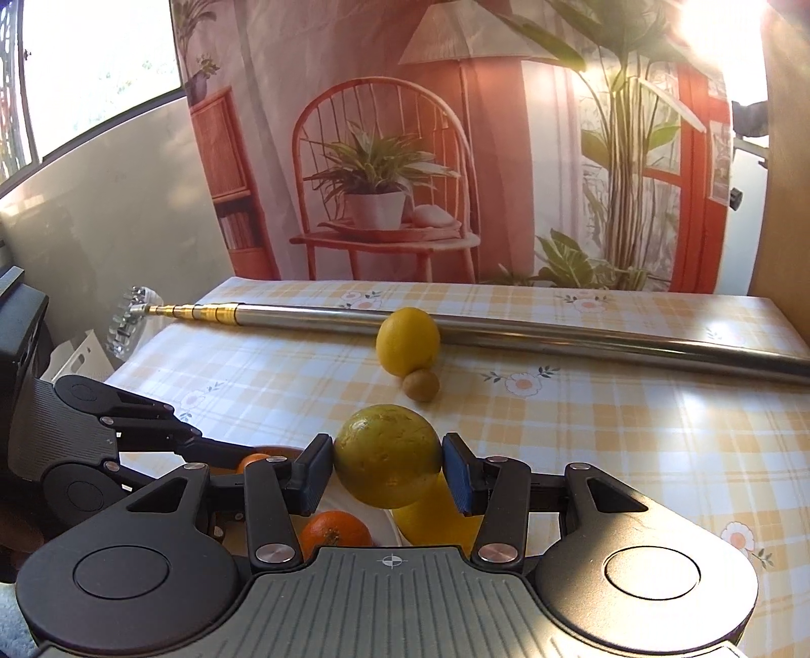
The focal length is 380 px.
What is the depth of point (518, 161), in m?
0.59
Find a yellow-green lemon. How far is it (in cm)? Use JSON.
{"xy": [387, 468], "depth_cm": 12.8}
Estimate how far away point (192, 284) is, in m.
1.23
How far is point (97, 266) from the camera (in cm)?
106.8
